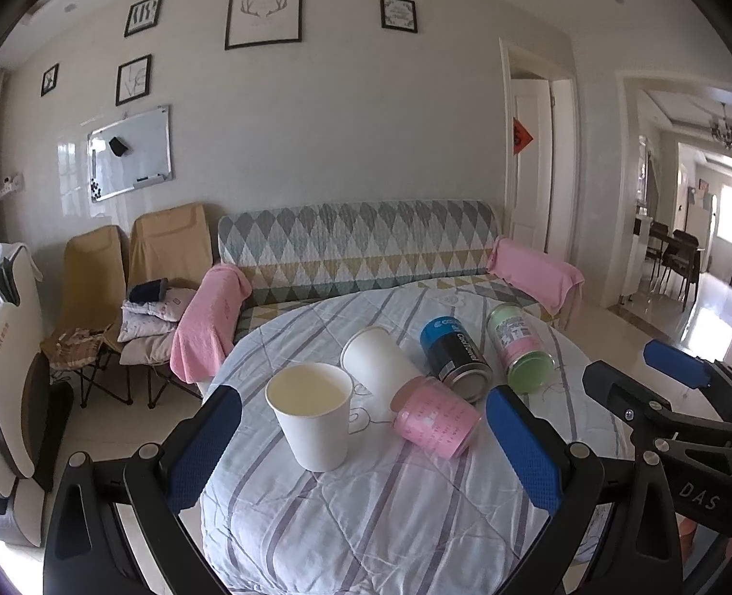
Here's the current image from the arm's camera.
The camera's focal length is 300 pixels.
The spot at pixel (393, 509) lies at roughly 20cm from the camera.
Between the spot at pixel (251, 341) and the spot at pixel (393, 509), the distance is 34cm.
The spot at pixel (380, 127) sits 145cm from the camera.
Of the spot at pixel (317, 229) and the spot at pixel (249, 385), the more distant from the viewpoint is the spot at pixel (317, 229).
